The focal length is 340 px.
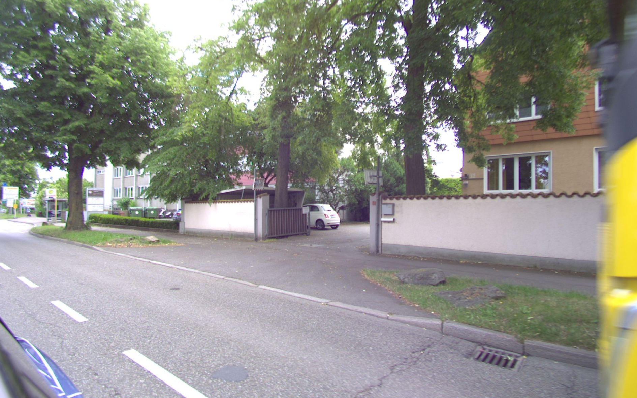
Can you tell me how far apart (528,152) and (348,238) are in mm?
9583

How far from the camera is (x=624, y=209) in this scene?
705 centimetres

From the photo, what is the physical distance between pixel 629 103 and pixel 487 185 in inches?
241

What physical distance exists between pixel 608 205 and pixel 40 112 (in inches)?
899

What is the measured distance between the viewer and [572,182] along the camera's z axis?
15.0 meters

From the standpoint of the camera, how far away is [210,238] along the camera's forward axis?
52.3 feet

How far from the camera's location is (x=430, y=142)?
7992mm

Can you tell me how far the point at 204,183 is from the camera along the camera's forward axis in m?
16.7

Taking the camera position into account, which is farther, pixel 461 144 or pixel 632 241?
pixel 461 144

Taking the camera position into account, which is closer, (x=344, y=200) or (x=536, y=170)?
(x=536, y=170)

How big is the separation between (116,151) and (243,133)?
6.87 m

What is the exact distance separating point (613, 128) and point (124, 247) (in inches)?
800

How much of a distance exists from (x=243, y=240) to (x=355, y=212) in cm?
1694

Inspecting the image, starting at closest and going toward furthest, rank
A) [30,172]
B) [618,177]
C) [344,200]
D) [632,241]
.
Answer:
[632,241]
[618,177]
[344,200]
[30,172]

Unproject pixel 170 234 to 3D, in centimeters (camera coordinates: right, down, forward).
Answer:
(-812, 192, 1831)

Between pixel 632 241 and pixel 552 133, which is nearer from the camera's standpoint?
pixel 632 241

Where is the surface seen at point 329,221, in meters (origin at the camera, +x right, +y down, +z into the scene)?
(0.64, 1.25, 19.54)

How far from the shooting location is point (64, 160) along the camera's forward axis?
20562mm

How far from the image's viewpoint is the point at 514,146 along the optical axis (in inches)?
647

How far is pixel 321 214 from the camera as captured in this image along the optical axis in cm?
1972

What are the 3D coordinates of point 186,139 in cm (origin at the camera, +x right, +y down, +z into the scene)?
(-743, -322, 1874)

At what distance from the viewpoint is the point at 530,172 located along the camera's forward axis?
19.3 m

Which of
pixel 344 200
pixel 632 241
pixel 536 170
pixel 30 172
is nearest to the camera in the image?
pixel 632 241
